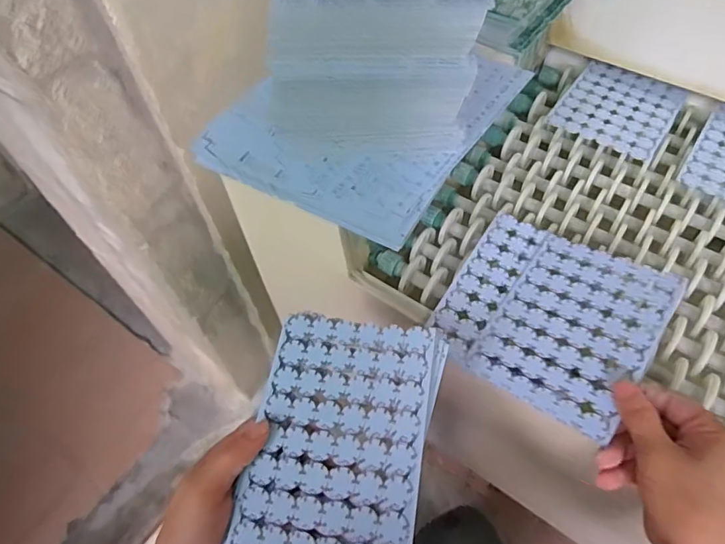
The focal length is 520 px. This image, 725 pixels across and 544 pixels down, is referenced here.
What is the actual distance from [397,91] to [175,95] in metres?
0.455

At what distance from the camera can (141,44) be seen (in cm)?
61.1

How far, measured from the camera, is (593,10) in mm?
559

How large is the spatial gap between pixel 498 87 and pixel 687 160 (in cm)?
24.1

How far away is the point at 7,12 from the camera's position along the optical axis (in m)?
0.495

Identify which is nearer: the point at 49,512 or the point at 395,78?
the point at 395,78

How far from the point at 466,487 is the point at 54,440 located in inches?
41.16

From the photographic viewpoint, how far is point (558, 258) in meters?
0.459

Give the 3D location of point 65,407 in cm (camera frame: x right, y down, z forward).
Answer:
(-78.6, 35.4, 144.6)

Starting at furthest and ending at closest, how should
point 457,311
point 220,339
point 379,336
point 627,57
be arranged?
point 220,339 → point 627,57 → point 457,311 → point 379,336

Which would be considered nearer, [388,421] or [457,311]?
[388,421]

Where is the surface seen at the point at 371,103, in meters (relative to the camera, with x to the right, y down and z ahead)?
(0.006, -0.120, 0.358)

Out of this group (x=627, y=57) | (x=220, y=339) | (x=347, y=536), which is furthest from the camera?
(x=220, y=339)

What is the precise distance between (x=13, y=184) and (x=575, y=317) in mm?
1847

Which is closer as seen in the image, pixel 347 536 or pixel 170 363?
pixel 347 536

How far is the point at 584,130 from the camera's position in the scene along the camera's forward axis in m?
0.555

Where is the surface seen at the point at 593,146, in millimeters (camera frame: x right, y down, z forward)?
(253, -138, 554)

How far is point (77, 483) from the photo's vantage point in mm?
1373

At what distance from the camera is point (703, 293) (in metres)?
0.462

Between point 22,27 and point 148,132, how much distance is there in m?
0.196

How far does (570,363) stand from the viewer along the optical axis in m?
0.396

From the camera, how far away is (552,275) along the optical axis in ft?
1.475

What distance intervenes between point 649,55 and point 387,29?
41.0 centimetres
